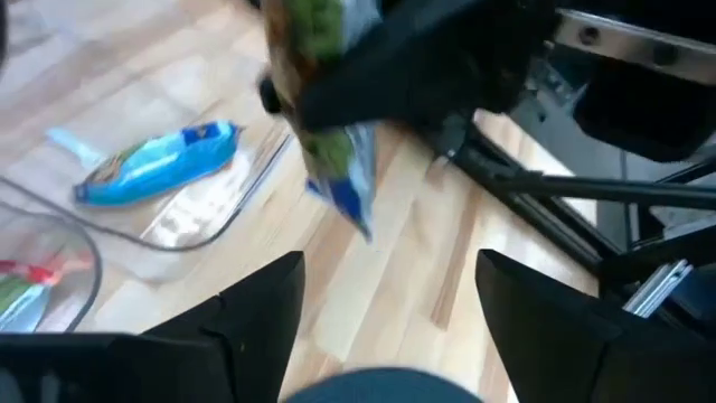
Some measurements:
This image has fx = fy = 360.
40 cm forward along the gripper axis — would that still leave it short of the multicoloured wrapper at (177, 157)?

no

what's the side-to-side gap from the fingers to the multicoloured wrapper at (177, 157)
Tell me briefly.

15.3 cm to the left to line up with the multicoloured wrapper at (177, 157).

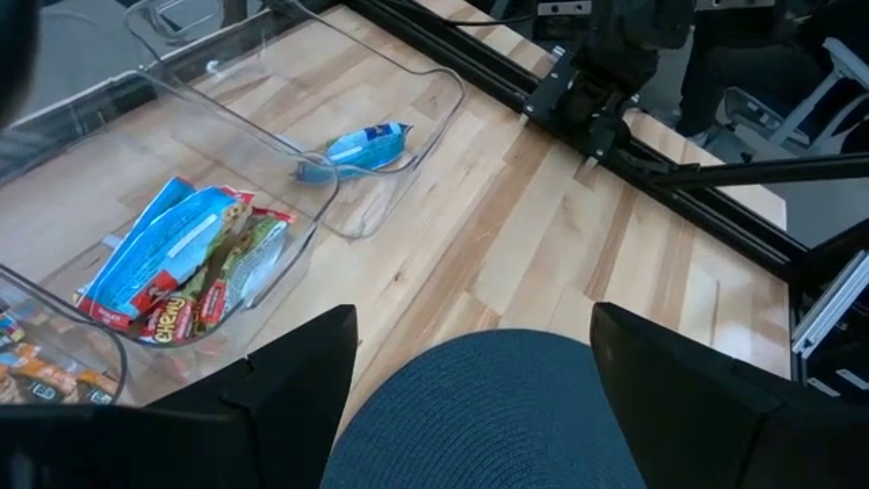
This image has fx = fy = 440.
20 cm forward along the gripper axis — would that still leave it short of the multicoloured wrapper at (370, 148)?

yes

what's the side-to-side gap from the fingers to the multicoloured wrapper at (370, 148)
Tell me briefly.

8.0 cm to the left to line up with the multicoloured wrapper at (370, 148).

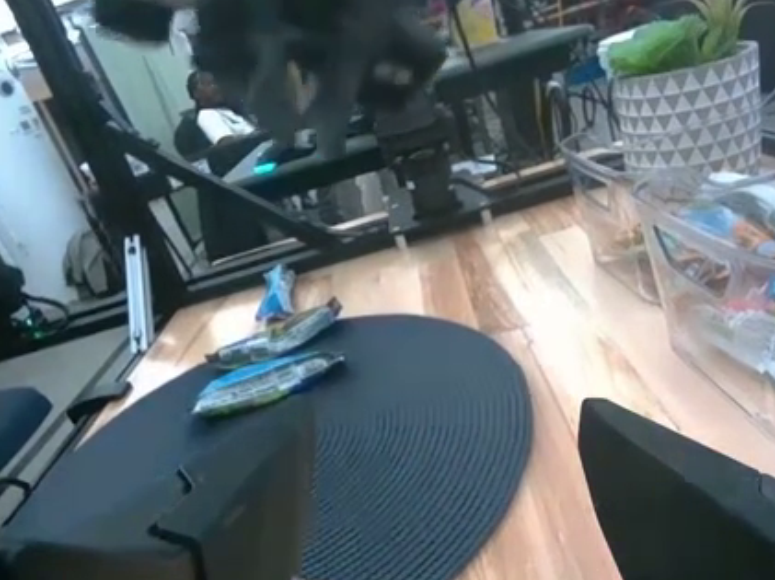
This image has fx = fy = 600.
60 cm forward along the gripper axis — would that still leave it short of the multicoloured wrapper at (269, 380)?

no

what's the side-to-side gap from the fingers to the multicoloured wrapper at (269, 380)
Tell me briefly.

11.1 cm to the left to line up with the multicoloured wrapper at (269, 380).

